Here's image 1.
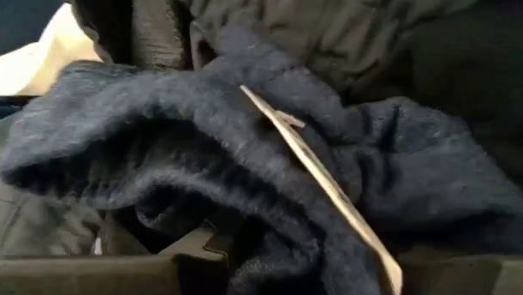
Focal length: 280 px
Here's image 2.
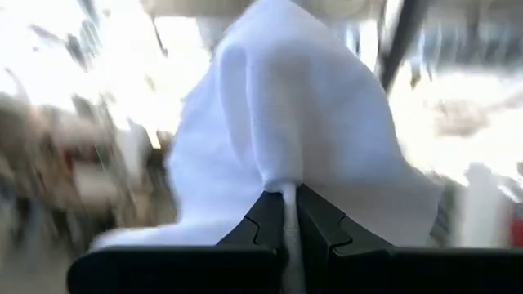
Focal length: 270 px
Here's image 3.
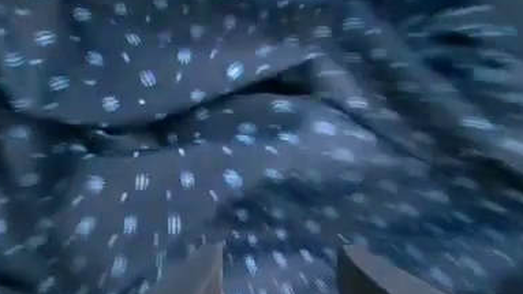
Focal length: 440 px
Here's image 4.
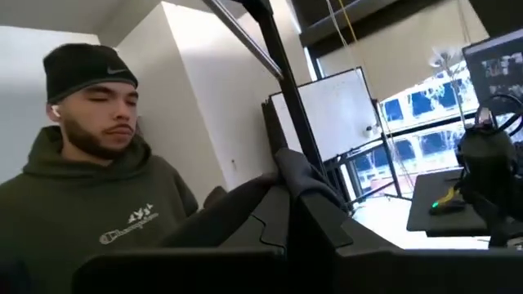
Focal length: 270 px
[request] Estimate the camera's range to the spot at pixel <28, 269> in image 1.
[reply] 35 millimetres
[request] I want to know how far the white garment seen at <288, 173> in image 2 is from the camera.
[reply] 103 millimetres
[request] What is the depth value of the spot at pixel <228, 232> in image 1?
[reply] 68 millimetres
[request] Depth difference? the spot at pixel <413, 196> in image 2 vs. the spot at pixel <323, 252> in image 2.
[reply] 71 millimetres
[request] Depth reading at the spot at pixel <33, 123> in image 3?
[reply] 177 millimetres
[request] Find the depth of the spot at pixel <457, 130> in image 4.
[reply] 2814 millimetres
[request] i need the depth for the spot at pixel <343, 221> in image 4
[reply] 71 millimetres
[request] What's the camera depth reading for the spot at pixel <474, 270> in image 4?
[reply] 35 millimetres
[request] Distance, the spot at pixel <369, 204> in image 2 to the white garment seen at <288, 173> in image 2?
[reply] 52 millimetres
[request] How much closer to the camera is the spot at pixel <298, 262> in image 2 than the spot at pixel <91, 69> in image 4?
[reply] 395 millimetres
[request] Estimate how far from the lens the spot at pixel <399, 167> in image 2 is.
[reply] 129 millimetres
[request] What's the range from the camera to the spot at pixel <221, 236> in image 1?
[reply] 66 millimetres
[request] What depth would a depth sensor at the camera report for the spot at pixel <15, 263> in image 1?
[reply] 36 millimetres
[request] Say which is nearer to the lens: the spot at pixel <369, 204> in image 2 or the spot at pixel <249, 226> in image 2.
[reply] the spot at pixel <249, 226> in image 2
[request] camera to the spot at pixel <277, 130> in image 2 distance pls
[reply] 107 millimetres
